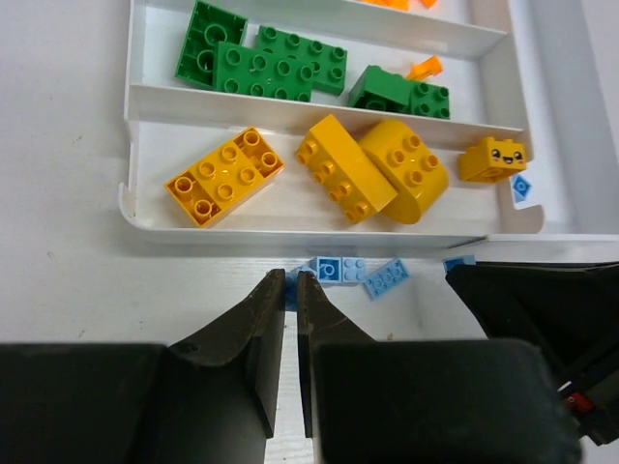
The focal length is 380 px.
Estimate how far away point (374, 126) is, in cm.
24.6
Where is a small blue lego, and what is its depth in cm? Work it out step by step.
Location: (327, 266)
Edge pixels: (325, 257), (325, 282)
Apparent span = 282 − 257 = 25 px
True span ≈ 1.6 cm
Depth = focal length × true span / apparent span = 380 × 1.6 / 25 = 24.3 cm
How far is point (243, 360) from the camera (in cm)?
6.7
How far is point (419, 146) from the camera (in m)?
0.225
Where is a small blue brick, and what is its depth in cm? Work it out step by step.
Location: (392, 275)
Edge pixels: (379, 269), (392, 288)
Apparent span = √((392 − 379)² + (288 − 269)²) = 23 px
True span ≈ 1.5 cm
Depth = focal length × true span / apparent span = 380 × 1.5 / 23 = 24.8 cm
